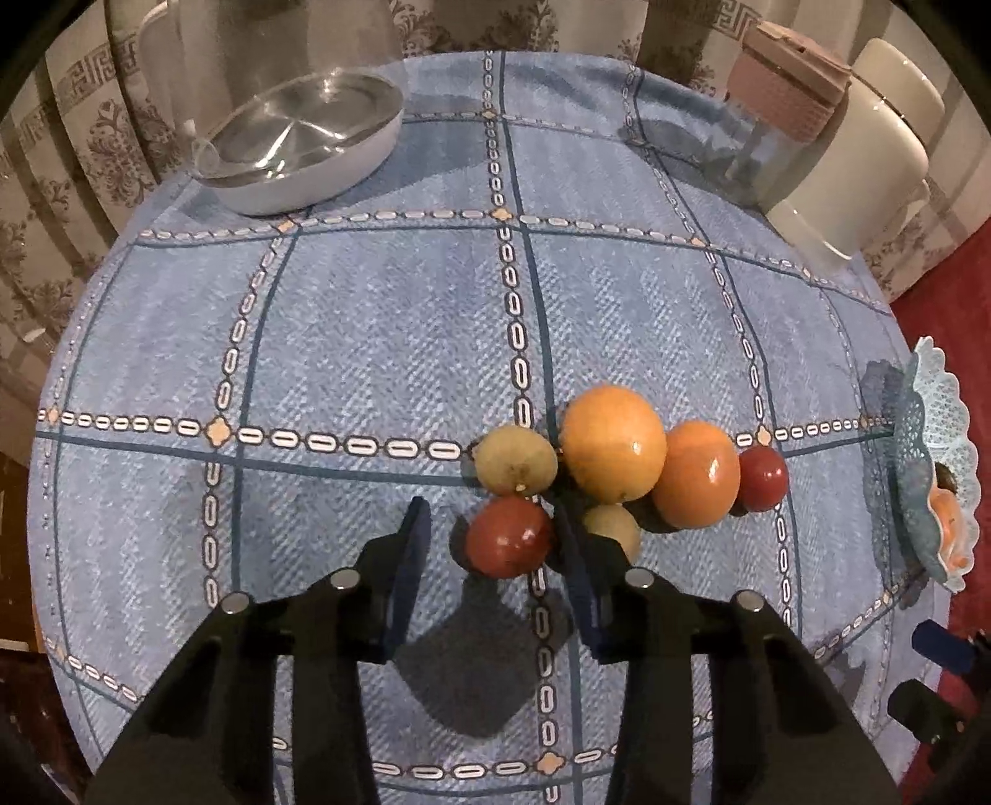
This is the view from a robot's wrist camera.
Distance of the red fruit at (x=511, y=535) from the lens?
Approx. 4.4 inches.

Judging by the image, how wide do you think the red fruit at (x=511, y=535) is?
Approx. 1.0 inches.

